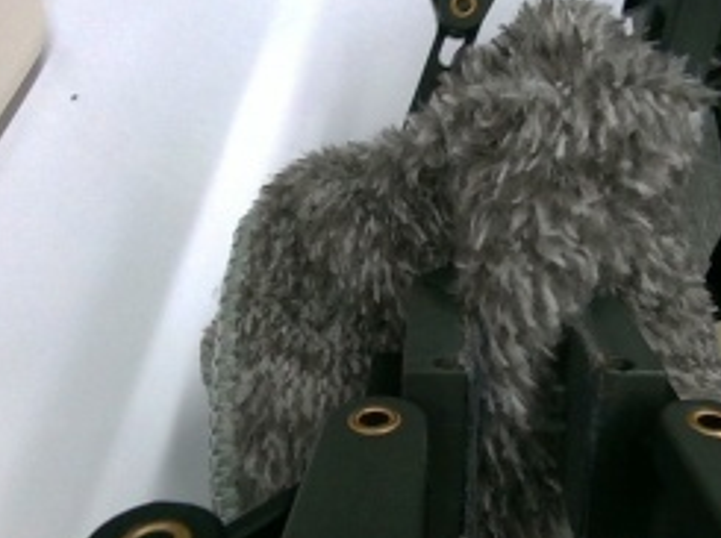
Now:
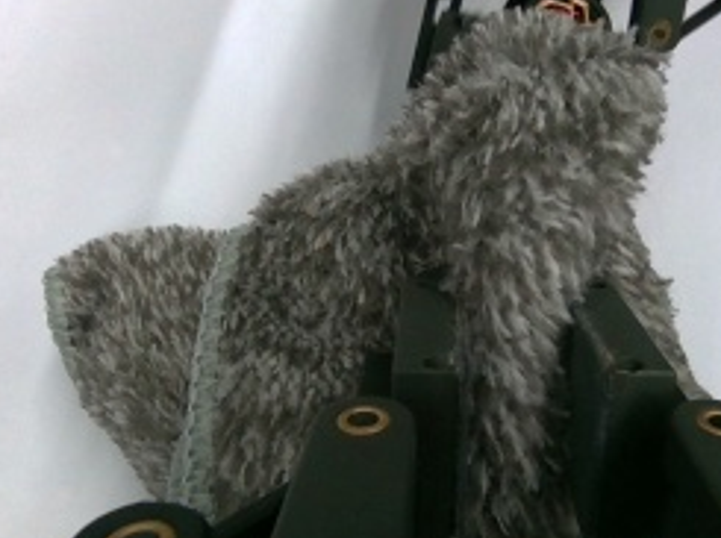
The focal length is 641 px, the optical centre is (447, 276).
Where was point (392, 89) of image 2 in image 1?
hidden
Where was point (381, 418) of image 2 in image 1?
on the gripper
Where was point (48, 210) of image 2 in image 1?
out of view
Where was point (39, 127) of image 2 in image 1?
out of view
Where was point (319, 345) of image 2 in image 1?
moved
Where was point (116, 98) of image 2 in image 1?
[64, 364]
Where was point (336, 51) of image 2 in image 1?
hidden
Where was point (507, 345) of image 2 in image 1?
moved
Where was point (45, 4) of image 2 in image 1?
[1, 273]
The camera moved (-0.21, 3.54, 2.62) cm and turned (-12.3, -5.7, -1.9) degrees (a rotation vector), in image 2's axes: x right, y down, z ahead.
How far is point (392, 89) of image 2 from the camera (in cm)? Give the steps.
In image 1: hidden, so can't triangulate
Depth ≈ 21.5 cm
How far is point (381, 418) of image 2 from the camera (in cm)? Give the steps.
In image 1: it moves with the camera, so can't triangulate
Depth ≈ 7.0 cm
